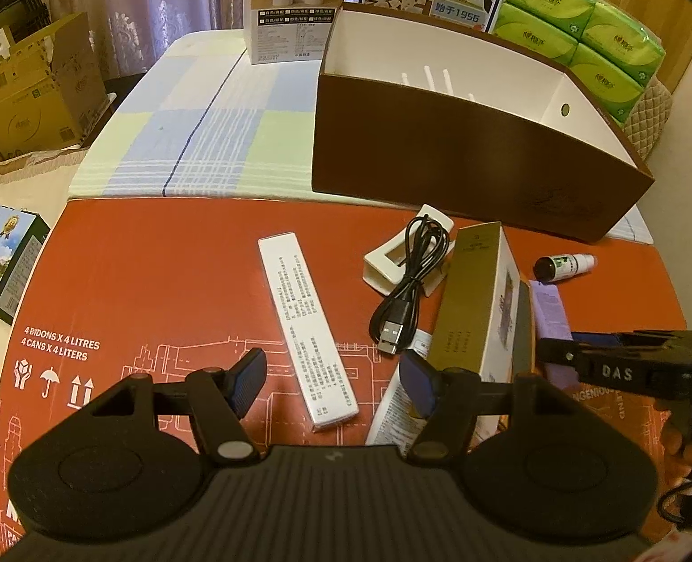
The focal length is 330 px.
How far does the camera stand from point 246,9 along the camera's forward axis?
335mm

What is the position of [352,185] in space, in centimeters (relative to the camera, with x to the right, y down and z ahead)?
(0.6, -8.4, 28.4)

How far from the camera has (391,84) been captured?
0.19 m

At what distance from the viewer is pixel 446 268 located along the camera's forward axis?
0.877 feet

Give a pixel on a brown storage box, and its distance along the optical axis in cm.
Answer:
(467,168), 25.4 cm

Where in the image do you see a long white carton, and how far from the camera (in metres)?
(306, 325), 0.193 metres

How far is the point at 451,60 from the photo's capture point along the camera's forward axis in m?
0.37

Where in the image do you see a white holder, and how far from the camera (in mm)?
(386, 267), 235 mm

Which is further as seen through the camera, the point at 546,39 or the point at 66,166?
the point at 66,166

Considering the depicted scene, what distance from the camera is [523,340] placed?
229 mm

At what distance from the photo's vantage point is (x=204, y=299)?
23.3 cm

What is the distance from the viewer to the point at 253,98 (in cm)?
36.3

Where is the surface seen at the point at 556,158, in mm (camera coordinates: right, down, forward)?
(178, -101, 226)

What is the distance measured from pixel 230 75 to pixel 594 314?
1.784 ft

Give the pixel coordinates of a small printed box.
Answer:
(11,262)

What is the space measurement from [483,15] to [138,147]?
0.56m

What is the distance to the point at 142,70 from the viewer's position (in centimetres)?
116.8

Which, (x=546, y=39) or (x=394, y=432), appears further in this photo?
(x=546, y=39)

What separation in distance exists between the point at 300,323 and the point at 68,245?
24.8cm

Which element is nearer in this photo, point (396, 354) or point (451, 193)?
point (396, 354)

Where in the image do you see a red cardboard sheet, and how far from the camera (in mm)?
(154, 276), 235 mm

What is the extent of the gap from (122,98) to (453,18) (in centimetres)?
132.6

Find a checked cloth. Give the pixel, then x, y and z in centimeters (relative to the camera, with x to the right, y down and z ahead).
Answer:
(199,141), at (-15.8, -15.0, 31.3)
